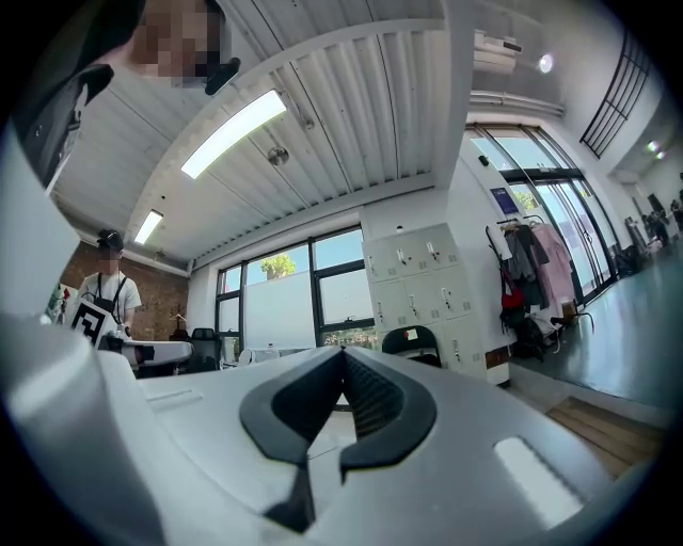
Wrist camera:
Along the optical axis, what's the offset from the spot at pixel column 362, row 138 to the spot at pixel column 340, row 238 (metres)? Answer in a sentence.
Relative to the camera, the spot at pixel column 340, row 238 is deeper than the spot at pixel column 362, row 138 by 1.14 m.
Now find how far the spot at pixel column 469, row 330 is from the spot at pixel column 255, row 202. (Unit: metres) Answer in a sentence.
A string stretched from the spot at pixel column 255, row 202 to the spot at pixel column 469, row 330 would measure 2.98 m.
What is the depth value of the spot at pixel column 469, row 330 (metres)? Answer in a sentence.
The distance between the lens and the spot at pixel column 469, row 330 is 1.09 m.
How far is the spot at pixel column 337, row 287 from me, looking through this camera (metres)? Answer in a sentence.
The z-distance from the camera to the spot at pixel column 337, row 287 is 2.35 m.
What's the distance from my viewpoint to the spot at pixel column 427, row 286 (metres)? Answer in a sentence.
The spot at pixel column 427, row 286 appears at a camera distance of 1.30 m.
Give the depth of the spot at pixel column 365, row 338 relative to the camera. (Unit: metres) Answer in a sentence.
The camera sees the spot at pixel column 365, row 338 at a depth of 2.04 m.
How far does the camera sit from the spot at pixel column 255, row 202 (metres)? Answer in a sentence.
The camera is separated from the spot at pixel column 255, row 202 by 2.12 m.
